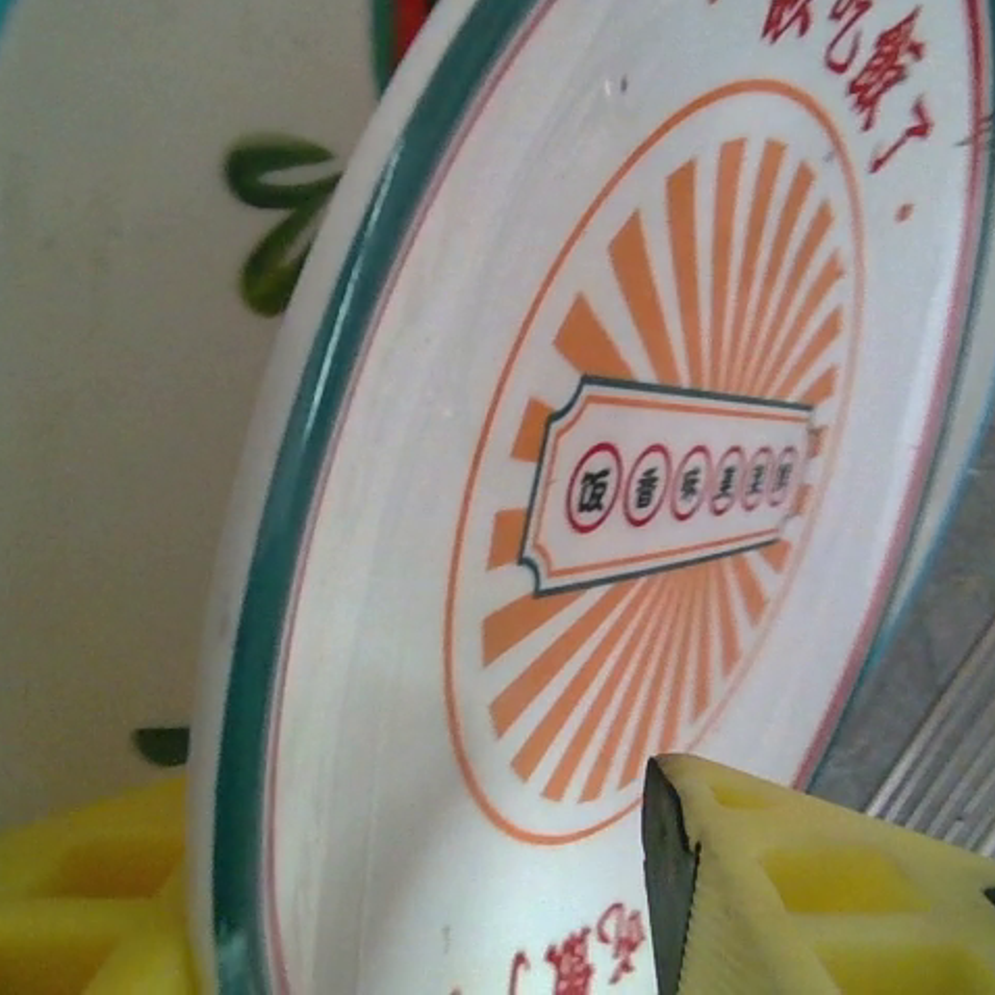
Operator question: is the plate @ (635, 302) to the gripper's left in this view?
no
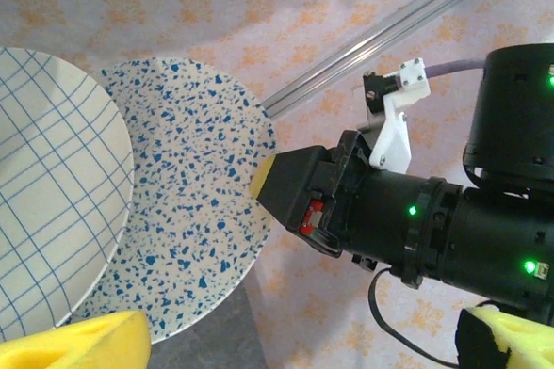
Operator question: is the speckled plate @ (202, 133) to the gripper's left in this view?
yes
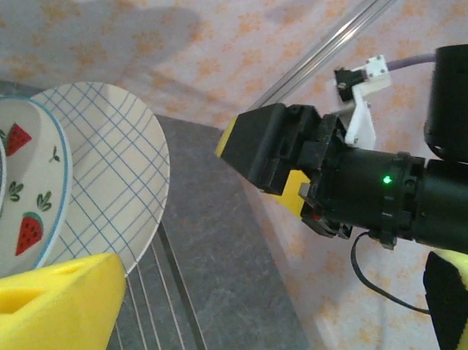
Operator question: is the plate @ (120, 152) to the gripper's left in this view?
yes
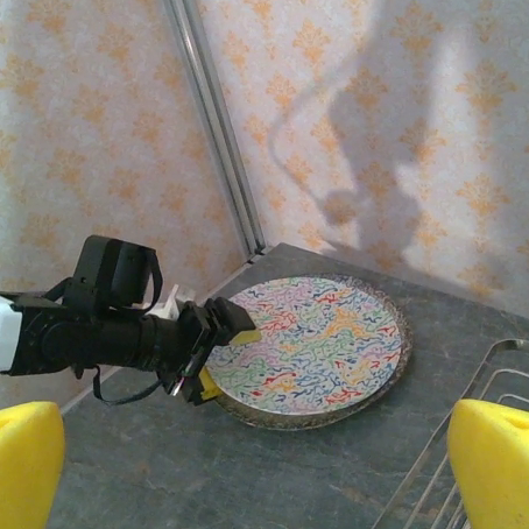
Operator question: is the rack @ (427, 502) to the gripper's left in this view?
no
